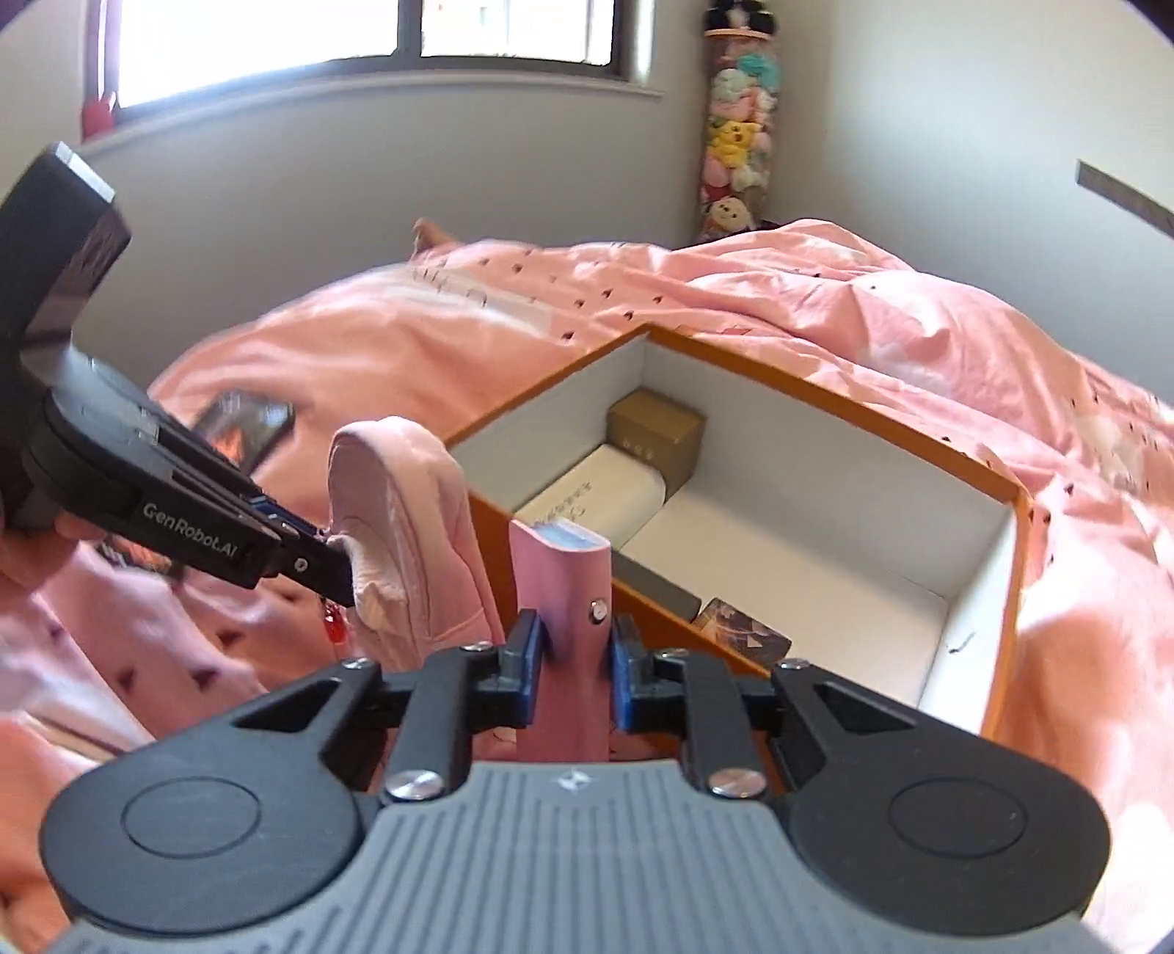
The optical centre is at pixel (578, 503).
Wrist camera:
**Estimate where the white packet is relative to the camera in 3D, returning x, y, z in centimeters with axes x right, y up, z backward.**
(1.2, -0.8, -36.4)

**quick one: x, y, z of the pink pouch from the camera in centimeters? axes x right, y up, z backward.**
(-5.3, -0.6, -15.8)

